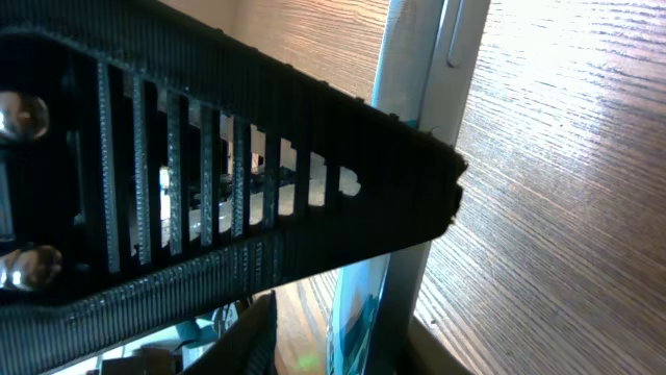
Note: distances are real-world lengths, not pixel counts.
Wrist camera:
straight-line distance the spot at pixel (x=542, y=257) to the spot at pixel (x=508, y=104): 7.4 cm
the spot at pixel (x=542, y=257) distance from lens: 14.6 cm
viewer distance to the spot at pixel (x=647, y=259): 11.7 cm
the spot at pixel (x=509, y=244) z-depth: 15.9 cm
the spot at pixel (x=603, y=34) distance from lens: 13.4 cm
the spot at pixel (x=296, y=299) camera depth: 33.8 cm
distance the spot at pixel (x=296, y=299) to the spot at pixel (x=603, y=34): 30.4 cm
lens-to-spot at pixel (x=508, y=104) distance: 16.5 cm
